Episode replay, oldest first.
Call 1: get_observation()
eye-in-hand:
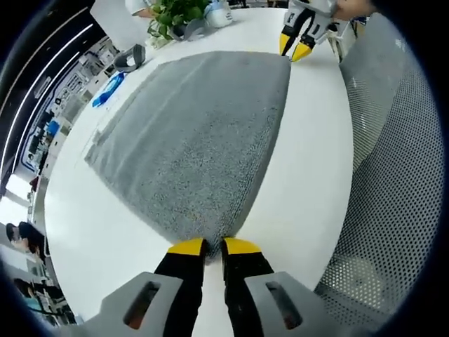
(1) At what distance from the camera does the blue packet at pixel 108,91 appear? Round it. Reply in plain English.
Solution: The blue packet at pixel 108,91 has a depth from the camera of 16 inches.
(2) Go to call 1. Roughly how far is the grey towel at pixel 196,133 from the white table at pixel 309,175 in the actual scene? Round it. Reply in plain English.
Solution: Going straight from the grey towel at pixel 196,133 to the white table at pixel 309,175 covers 5 inches.
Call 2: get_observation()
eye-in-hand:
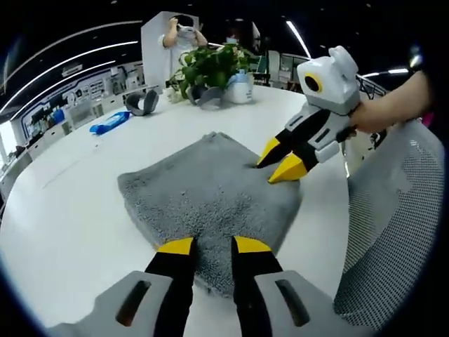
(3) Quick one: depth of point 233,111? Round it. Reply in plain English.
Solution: The z-distance from the camera to point 233,111 is 20 inches.
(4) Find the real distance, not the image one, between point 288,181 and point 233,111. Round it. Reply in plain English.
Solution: The actual distance between point 288,181 and point 233,111 is close to 16 inches.
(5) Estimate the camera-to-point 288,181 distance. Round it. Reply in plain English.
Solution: Point 288,181 has a depth from the camera of 7 inches.
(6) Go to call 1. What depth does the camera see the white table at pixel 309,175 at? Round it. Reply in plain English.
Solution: Along the camera's viewing axis, the white table at pixel 309,175 is 5 inches out.
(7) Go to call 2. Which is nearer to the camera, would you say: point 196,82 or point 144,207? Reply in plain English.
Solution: Point 196,82 and point 144,207 differ in depth, and the closer of them is point 144,207.
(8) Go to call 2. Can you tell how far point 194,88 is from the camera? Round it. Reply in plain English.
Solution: From where the picture was taken, point 194,88 is about 22 inches away.
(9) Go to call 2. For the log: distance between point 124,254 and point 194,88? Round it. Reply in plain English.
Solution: A straight line from point 124,254 to point 194,88 would be 25 inches long.
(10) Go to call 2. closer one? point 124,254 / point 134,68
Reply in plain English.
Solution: Comparing point 124,254 and point 134,68, the smaller distance from the camera belongs to point 124,254.
